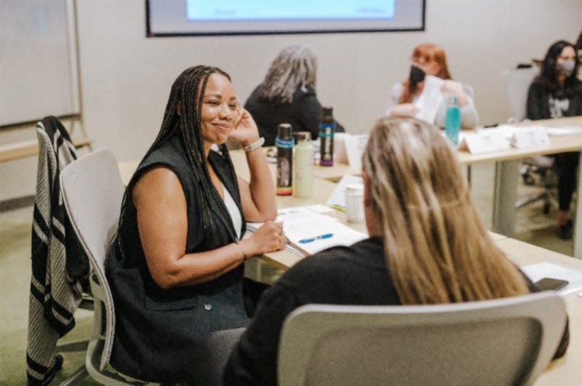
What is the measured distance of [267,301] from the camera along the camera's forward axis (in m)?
1.16

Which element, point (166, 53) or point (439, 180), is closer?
point (439, 180)

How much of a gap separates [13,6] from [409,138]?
12.5ft

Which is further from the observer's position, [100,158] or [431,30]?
[431,30]

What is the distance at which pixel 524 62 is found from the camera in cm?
698

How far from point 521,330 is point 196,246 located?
41.6 inches

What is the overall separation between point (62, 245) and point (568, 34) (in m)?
6.46

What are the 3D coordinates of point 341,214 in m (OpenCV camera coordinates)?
(0.17, 0.07, 2.38)

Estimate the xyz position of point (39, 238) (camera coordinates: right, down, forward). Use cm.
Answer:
(-73, 13, 211)

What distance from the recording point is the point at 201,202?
1.91m

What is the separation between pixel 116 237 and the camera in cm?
198

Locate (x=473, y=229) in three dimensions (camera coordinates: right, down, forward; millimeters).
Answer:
(291, 58, 1151)

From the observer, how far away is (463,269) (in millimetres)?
1137

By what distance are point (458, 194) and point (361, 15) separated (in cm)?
489

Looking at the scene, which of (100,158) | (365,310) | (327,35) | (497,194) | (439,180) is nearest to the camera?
(365,310)

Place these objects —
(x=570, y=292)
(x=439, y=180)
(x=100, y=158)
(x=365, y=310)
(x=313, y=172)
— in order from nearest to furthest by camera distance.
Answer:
(x=365, y=310) < (x=439, y=180) < (x=570, y=292) < (x=100, y=158) < (x=313, y=172)

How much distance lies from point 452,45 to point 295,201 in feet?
14.4

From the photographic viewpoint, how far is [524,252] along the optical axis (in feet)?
6.55

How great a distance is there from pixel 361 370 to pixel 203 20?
4.48 metres

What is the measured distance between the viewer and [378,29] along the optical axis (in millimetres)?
5965

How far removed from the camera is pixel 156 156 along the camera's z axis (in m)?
1.86

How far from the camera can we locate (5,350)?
113 inches

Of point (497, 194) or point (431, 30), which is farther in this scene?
point (431, 30)
